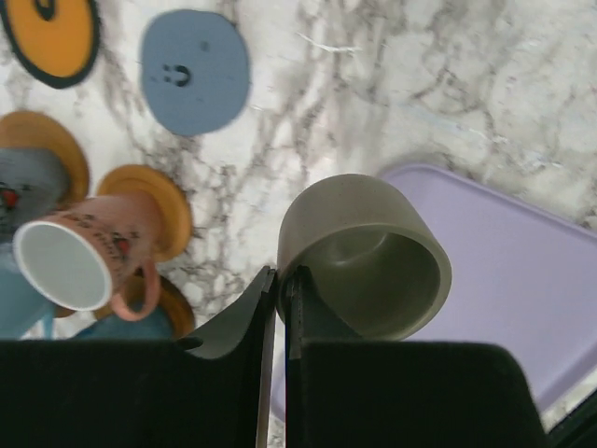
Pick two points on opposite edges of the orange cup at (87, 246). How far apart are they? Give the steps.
Physical size ≈ 7.7 cm
Edge pixels: (84, 310), (91, 199)
Size in the image = √((91 − 84)² + (310 − 199)²) = 111 px
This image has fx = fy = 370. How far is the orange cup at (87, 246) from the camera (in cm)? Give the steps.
Depth = focal length × physical size ÷ size in the image = 370 × 7.7 ÷ 111 = 25.7 cm
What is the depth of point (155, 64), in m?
0.261
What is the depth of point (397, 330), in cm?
15.4
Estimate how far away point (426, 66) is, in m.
0.230
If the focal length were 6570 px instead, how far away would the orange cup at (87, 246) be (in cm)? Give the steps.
Depth = focal length × physical size ÷ size in the image = 6570 × 7.7 ÷ 111 = 455.8 cm
